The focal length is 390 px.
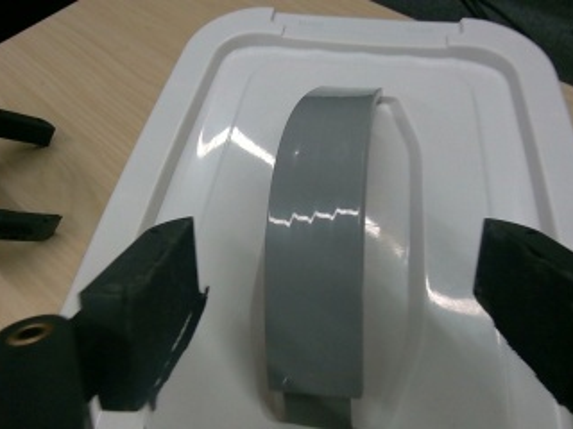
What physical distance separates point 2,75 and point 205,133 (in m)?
0.268

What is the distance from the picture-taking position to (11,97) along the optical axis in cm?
37.4

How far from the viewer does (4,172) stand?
1.081 ft

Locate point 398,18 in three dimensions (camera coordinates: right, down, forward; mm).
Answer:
(117, -205, 401)

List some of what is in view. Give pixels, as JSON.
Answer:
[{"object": "grey arched handle", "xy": [317, 242]}, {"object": "lid", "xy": [496, 115]}]

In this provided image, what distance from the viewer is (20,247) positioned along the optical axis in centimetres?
29.2

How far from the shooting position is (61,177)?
1.056 ft

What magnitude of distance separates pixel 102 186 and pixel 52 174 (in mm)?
48

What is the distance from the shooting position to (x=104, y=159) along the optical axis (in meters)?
0.328

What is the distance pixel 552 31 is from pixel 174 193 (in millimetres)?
1627

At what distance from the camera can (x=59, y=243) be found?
29.0 centimetres

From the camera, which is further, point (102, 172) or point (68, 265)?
point (102, 172)

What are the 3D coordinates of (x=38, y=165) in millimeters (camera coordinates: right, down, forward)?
(-206, -41, 331)

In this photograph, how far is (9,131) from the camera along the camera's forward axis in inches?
12.53

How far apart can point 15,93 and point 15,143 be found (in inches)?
2.56

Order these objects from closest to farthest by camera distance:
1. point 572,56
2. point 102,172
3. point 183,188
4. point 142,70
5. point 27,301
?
1. point 183,188
2. point 27,301
3. point 102,172
4. point 142,70
5. point 572,56

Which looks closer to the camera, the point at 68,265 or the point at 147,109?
the point at 68,265

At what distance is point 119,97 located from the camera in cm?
36.5
